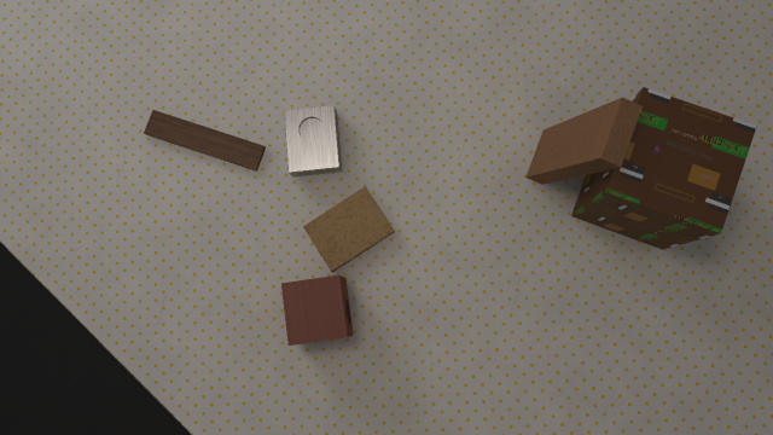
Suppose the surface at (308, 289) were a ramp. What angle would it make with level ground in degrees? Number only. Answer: 0
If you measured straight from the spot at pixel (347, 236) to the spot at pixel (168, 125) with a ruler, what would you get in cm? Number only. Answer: 23.6
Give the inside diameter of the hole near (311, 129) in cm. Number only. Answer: 2.7
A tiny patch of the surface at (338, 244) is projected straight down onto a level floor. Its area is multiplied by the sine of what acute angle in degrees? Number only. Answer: 90
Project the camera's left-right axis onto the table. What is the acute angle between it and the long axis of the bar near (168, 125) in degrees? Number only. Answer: 19
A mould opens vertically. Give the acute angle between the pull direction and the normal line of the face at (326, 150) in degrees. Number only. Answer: 0
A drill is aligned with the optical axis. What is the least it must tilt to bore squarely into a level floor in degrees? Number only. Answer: 9
